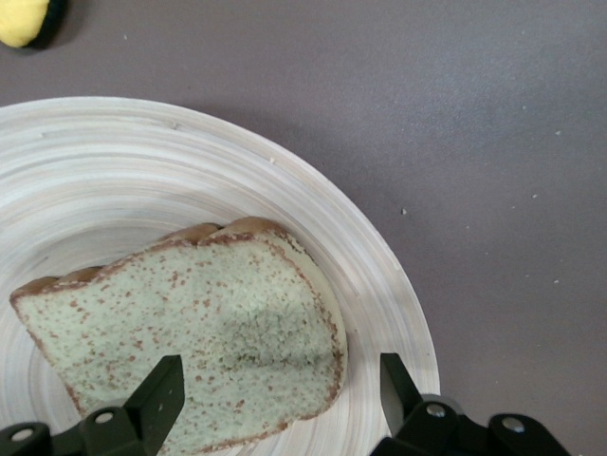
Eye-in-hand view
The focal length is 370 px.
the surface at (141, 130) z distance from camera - 15cm
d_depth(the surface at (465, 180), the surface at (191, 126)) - 4cm
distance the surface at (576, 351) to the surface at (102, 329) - 25cm
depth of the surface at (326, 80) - 19cm
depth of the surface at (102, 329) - 17cm
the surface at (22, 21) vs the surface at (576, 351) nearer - the surface at (22, 21)
